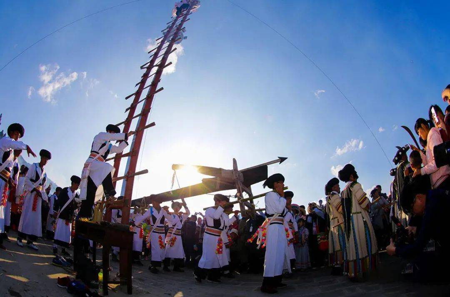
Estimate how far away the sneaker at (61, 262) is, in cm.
520.3
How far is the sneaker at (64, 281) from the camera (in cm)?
394.5
